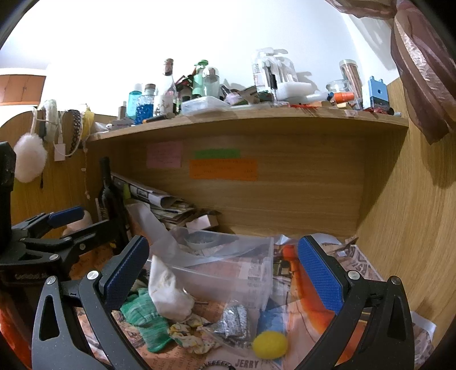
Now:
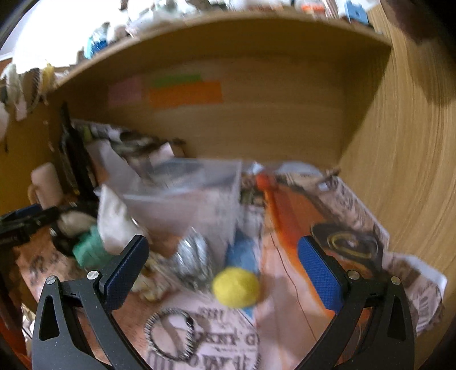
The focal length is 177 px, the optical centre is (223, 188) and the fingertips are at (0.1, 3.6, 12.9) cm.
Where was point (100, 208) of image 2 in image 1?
[151, 276]
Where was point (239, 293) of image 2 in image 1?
[273, 348]
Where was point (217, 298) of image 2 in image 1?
[253, 352]
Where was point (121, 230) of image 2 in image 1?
[173, 298]
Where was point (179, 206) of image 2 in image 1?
[217, 275]
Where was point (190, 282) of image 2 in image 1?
[231, 341]
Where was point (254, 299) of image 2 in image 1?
[282, 352]
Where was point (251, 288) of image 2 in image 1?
[282, 345]
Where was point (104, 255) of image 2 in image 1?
[156, 317]
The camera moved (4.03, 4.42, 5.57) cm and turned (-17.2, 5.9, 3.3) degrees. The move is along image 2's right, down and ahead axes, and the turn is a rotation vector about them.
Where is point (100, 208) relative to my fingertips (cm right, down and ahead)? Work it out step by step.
Match in image 1: (151, 276)
Lens distortion: too large to triangulate
Depth: about 21.6 cm
Right of the camera: about -18.4 cm
Down from the camera: about 2.9 cm
From the fingertips = (right, down, depth) - fingertips = (-18.4, 2.9, 21.6) - (0.1, 3.6, 12.9) = (-18.5, -0.7, 8.7) cm
If I closed now, would that point be between the fingertips? no
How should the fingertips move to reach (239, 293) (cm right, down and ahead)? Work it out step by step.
Match in image 1: (273, 348)
Lens distortion: too large to triangulate
Depth: about 15.2 cm
Right of the camera: about 1.5 cm
Down from the camera: about 10.3 cm
From the fingertips = (right, down, depth) - fingertips = (1.5, 10.3, 15.2) - (0.1, 3.6, 12.9) = (1.4, 6.7, 2.3) cm
If I closed now, would that point be between the fingertips? no
